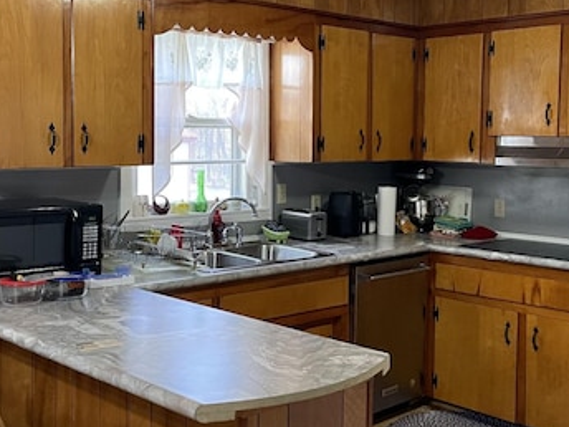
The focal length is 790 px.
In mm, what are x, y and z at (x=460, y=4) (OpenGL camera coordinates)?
(991, 1180, -4462)

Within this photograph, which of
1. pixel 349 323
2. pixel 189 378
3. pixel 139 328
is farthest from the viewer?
pixel 349 323

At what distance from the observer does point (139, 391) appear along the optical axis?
1770mm

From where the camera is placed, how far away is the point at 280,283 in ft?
11.6

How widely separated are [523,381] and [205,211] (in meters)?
1.79

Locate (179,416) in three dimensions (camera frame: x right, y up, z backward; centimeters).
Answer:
(-25, -48, -190)

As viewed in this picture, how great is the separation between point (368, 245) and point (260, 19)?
1.29 m

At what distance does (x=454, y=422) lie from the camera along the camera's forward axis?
418cm

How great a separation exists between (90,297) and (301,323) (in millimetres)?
1193

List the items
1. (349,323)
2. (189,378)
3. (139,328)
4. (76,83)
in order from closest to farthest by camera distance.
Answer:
(189,378) < (139,328) < (76,83) < (349,323)

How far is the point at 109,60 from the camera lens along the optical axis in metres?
3.22

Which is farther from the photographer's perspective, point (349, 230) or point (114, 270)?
point (349, 230)

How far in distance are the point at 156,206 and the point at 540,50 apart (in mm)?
2133

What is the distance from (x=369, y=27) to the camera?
440 cm

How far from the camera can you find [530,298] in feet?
12.9

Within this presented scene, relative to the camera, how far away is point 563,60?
406cm

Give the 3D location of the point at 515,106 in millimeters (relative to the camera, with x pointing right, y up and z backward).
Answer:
(1229, 571, -4262)

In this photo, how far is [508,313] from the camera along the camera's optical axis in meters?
4.00

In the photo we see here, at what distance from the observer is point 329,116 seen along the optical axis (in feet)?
13.8

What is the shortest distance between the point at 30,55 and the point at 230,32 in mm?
1065

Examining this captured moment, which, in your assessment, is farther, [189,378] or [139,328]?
[139,328]

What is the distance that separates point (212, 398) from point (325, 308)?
212cm

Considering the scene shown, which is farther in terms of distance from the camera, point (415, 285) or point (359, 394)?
point (415, 285)
